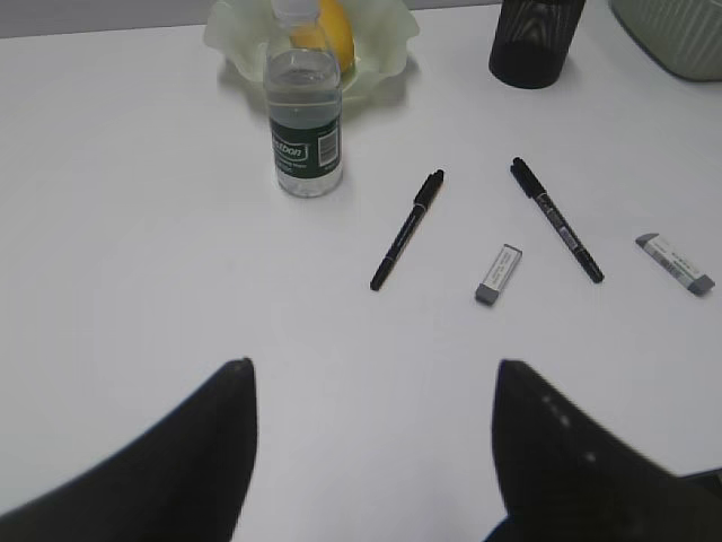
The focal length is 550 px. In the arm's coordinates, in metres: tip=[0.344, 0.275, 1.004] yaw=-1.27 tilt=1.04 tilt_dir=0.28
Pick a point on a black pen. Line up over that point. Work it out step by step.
Black pen: pixel (530, 183)
Spot straight below the gripper: below the image
Offset right in the image ~ 0.154 m
Offset up in the image ~ 0.304 m
Image right, in the arm's axes = (cos(yaw), sin(yaw)) = (cos(-1.27), sin(-1.27)) = (0.296, -0.955)
Image up, in the arm's axes = (-sin(yaw), cos(yaw)) = (0.955, 0.296)
Move = offset right * image right + offset up * image up = 0.154 * (0.296, -0.955) + 0.304 * (0.955, 0.296) = (0.336, -0.057) m
Target = tip + move = (0.344, 0.275) + (0.336, -0.057) = (0.680, 0.218) m
Distance to move = sqrt(0.336**2 + (-0.057)**2) = 0.341 m
Lined up before the move (within 0.02 m)? 0.341 >= 0.02, so no
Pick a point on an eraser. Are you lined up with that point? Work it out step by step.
Eraser: pixel (490, 288)
Spot straight below the gripper: below the image
Offset right in the image ~ 0.102 m
Offset up in the image ~ 0.188 m
Image right, in the arm's axes = (cos(yaw), sin(yaw)) = (cos(-1.27), sin(-1.27)) = (0.296, -0.955)
Image up, in the arm's axes = (-sin(yaw), cos(yaw)) = (0.955, 0.296)
Move = offset right * image right + offset up * image up = 0.102 * (0.296, -0.955) + 0.188 * (0.955, 0.296) = (0.210, -0.042) m
Target = tip + move = (0.344, 0.275) + (0.210, -0.042) = (0.554, 0.233) m
Distance to move = sqrt(0.210**2 + (-0.042)**2) = 0.214 m
Lined up (within 0.02 m)? 0.214 >= 0.02, so no
